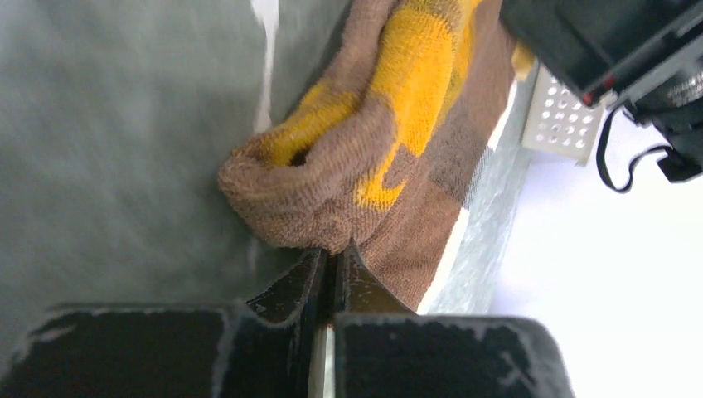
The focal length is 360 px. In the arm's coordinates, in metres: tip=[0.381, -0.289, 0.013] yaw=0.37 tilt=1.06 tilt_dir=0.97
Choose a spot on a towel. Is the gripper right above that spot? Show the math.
Towel: pixel (360, 172)
Where the gripper would land: (321, 238)
Gap right in the picture ≈ -0.011 m, ignoring height (the point only appears right of the landing spot because of the viewpoint)
Gap up in the picture ≈ 0.036 m
Picture right, in the arm's axes = (cos(yaw), sin(yaw)) = (cos(0.37), sin(0.37)) = (0.932, 0.362)
Picture up, in the arm's axes = (-sin(yaw), cos(yaw)) = (-0.362, 0.932)
Move = gap right × picture right + gap up × picture up = -0.011 × (0.932, 0.362) + 0.036 × (-0.362, 0.932) = (-0.023, 0.030) m
Goal = tip + move = (0.381, -0.289) + (-0.023, 0.030) = (0.358, -0.259) m
Distance to move = √((-0.023)² + 0.030²) = 0.038 m
Lined up (within 0.02 m)? 0.038 ≥ 0.02, so no
